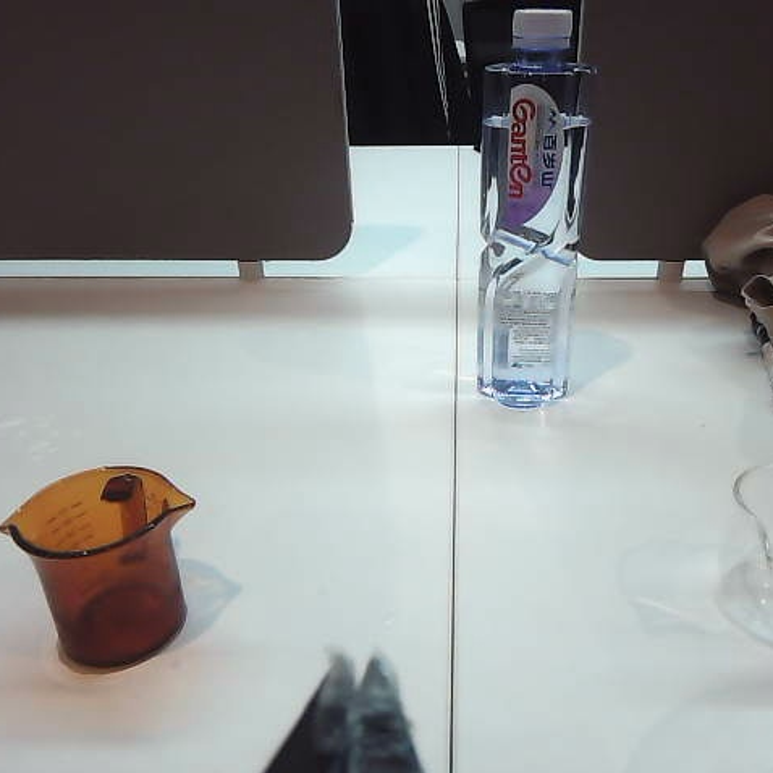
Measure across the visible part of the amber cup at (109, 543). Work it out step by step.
Actual size ≈ 8.1 cm
Edge pixels: (75, 473), (161, 647)
Size in pixels = √((161 - 75)² + (647 - 473)²) = 194 px
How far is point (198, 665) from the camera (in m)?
0.297
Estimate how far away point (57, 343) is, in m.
0.586
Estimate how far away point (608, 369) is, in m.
0.532
